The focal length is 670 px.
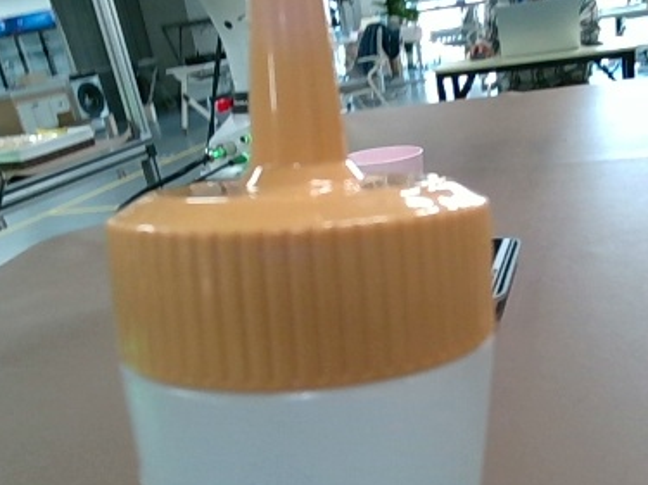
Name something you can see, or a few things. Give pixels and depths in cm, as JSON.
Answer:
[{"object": "sauce", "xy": [306, 428], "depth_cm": 7.7}]

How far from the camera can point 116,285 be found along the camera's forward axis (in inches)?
3.48

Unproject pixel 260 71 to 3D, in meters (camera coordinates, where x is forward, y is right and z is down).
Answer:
(0.092, -0.008, -0.023)

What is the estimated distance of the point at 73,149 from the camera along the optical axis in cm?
210.6

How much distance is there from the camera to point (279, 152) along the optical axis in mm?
92

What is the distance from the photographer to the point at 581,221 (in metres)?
0.691

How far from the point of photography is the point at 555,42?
2.557 m

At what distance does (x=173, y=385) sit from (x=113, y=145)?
7.123ft

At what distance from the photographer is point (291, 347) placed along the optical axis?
0.249ft

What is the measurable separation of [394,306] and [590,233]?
2.078 ft

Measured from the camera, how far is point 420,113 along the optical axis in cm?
161.3

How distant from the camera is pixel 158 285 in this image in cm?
8.1

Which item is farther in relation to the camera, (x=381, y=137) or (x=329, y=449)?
(x=381, y=137)

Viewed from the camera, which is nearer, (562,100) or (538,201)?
(538,201)

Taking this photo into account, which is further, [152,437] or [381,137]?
[381,137]

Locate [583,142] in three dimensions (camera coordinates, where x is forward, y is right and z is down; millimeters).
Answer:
(1041, 417, -162)

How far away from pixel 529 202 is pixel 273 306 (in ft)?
2.498

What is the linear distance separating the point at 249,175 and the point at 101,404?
463 mm
